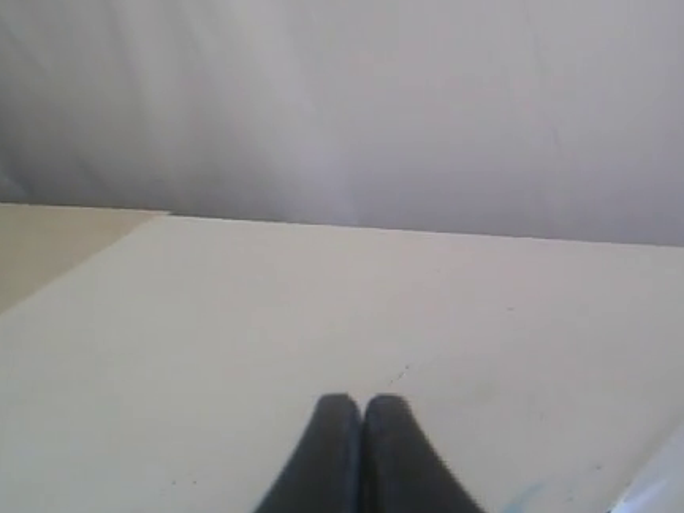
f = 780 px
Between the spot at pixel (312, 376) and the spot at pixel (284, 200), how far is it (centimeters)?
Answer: 60.3
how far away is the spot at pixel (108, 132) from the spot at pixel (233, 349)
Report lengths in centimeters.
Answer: 89.9
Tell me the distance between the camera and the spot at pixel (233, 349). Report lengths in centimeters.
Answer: 90.0
